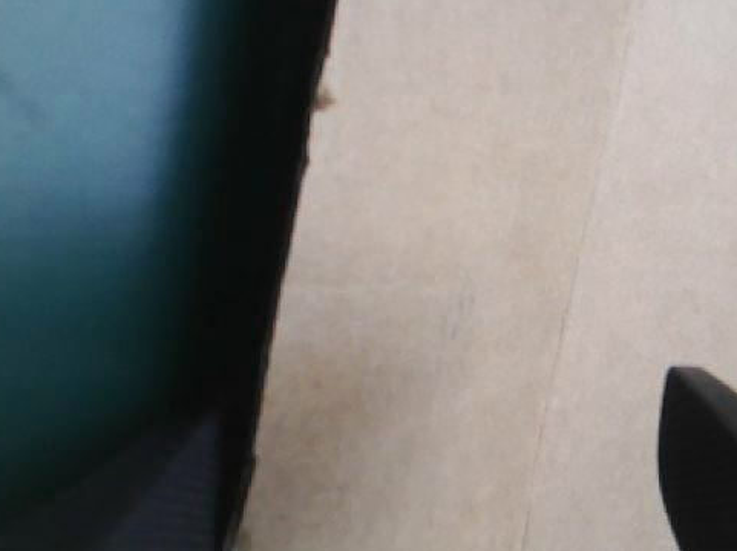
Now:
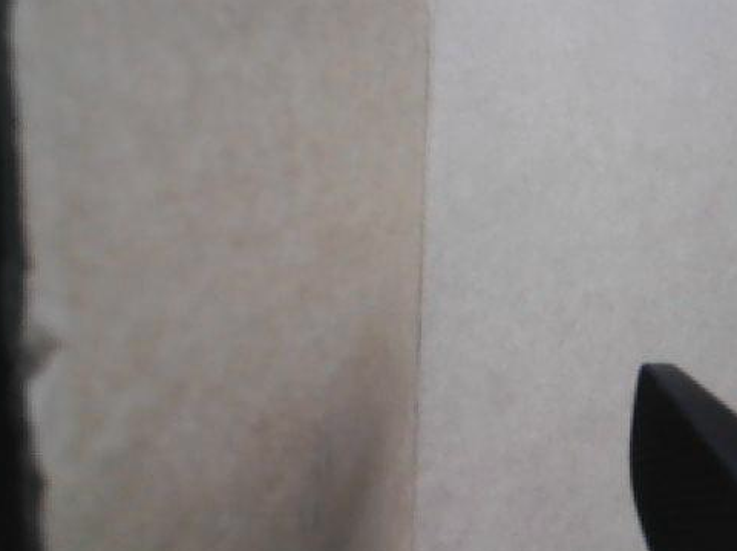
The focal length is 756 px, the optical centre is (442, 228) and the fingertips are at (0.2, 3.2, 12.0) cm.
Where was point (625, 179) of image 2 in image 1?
[728, 201]
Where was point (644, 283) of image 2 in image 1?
[724, 296]
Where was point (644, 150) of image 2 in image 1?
out of view
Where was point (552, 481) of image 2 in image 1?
[632, 442]
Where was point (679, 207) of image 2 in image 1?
out of view
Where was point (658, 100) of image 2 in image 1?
out of view
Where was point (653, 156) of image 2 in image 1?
out of view
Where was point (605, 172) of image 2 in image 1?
[714, 192]
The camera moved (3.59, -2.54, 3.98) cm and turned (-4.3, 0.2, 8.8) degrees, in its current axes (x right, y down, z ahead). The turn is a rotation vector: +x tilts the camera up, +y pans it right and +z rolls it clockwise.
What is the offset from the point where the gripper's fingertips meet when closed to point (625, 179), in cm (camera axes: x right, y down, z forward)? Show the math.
Same point in image 1: (728, 201)
Lens distortion: small
Corrected for the turn = (728, 201) rotated by (4.3, -0.2, -8.8) degrees = (715, 101)
Shift in x = 715 - 625 = 90 px
Pixels from centre = 715 - 442 = 273 px
Depth = (focal length * move right - pixels from centre * move ahead) / shift = (756 * 3.59 - 273 * 3.98) / 90 = (2714.04 - 1086.54) / 90 = 1627.5 / 90 = 18.1 cm
Right of the camera = (x - centre x) * depth / focal length = (625 - 442) * 18.1 / 756 = 4.4 cm
Down from the camera = (y - centre y) * depth / focal length = (179 - 228) * 18.1 / 756 = -1.2 cm
From the fingertips = (right, down, depth) - fingertips = (4.4, -1.2, 18.1) - (0.2, 3.2, 12.0) = (4.2, -4.4, 6.1) cm
Between the fingers? no
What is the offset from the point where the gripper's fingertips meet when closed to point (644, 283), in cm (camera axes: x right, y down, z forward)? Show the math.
Same point in image 1: (724, 296)
Lens distortion: small
Corrected for the turn = (724, 296) rotated by (4.3, -0.2, -8.8) degrees = (723, 196)
Shift in y = 196 - 283 = -87 px
Pixels from centre = 196 - 228 = -32 px
Depth = (focal length * move down - pixels from centre * move ahead) / shift = (756 * (-2.54) - (-32) * 3.98) / (-87) = (-1920.24 - (-127.36)) / (-87) = -1792.88 / (-87) = 20.6 cm
Right of the camera = (x - centre x) * depth / focal length = (644 - 442) * 20.6 / 756 = 5.5 cm
Down from the camera = (y - centre y) * depth / focal length = (283 - 228) * 20.6 / 756 = 1.5 cm
From the fingertips = (right, down, depth) - fingertips = (5.5, 1.5, 20.6) - (0.2, 3.2, 12.0) = (5.3, -1.7, 8.6) cm
Between the fingers? no
